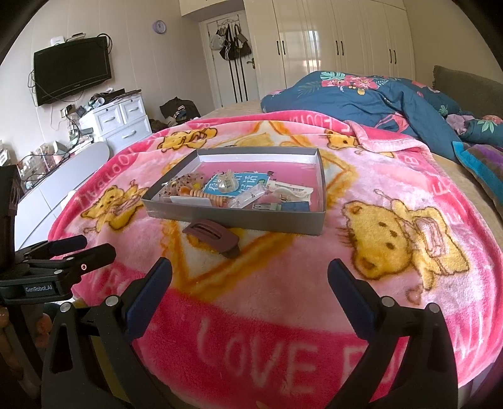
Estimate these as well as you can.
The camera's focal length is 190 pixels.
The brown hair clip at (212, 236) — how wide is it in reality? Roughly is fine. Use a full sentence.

For the brown hair clip at (212, 236), the width is 3 centimeters.

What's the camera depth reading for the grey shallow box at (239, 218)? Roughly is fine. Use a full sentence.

The grey shallow box at (239, 218) appears at a camera distance of 26 centimeters.

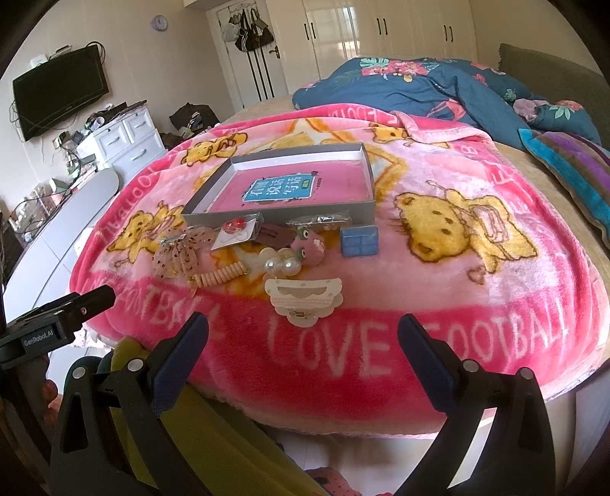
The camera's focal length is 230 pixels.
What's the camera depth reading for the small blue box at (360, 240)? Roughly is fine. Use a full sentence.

The small blue box at (360, 240) appears at a camera distance of 26 centimeters.

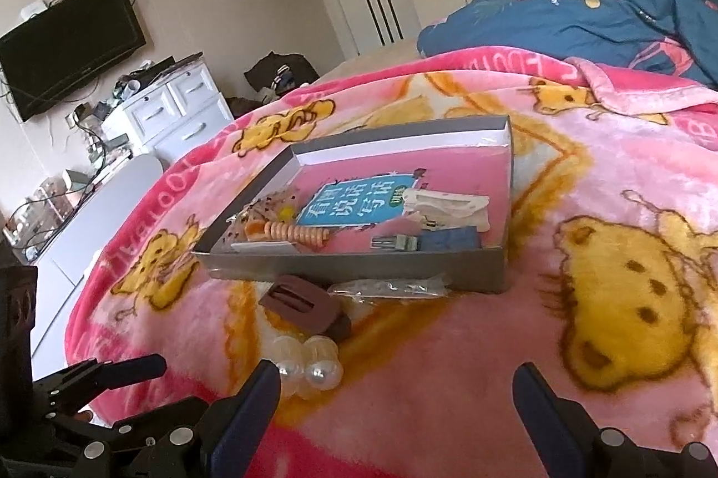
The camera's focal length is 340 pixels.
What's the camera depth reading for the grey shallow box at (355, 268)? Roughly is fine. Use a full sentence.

The grey shallow box at (355, 268) appears at a camera distance of 24 centimeters.

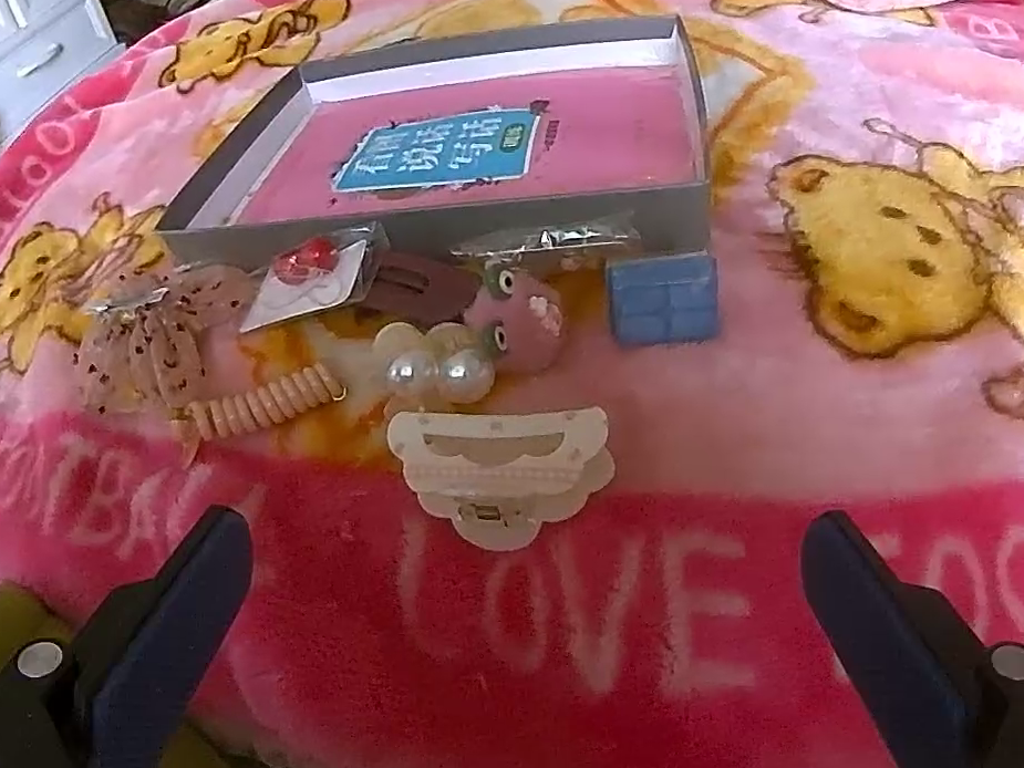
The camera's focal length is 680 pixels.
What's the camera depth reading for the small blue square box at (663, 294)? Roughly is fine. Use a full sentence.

The small blue square box at (663, 294) appears at a camera distance of 26 centimeters.

